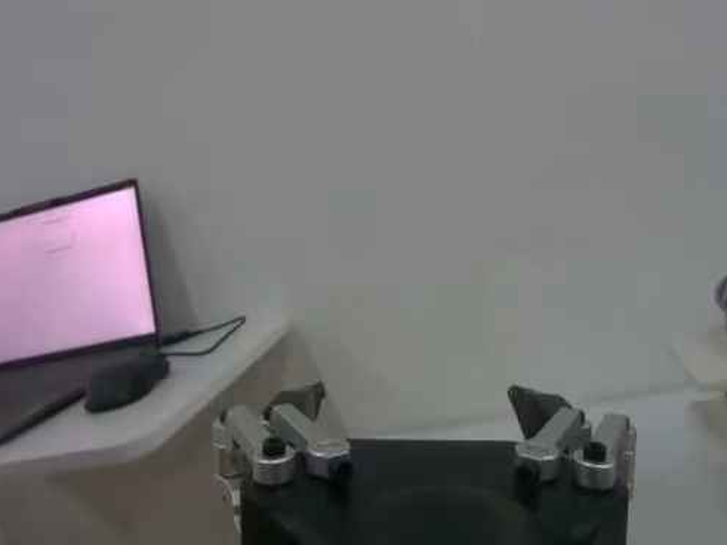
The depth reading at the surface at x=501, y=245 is 0.650 metres.
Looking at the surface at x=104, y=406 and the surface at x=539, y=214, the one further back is the surface at x=539, y=214.
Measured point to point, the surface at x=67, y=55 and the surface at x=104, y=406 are 0.539 metres apart.
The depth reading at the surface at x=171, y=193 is 0.748 metres.
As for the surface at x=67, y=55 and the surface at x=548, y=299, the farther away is the surface at x=67, y=55.
